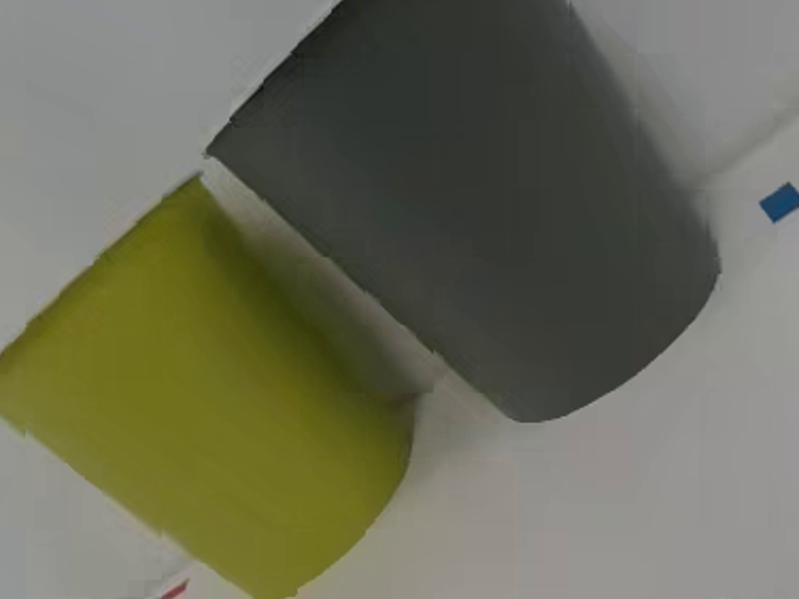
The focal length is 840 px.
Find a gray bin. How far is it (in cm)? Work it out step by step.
Position in the image: (457, 134)
Edges: (340, 3), (674, 337)
Size in the image = sqrt((674 - 340)^2 + (337 - 3)^2) = 472 px
Actual size ≈ 22.9 cm
Depth = focal length * actual size / size in the image = 840 * 22.9 / 472 = 40.8 cm
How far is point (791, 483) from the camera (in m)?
0.294
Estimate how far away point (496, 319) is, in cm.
42.4
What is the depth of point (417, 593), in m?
0.426
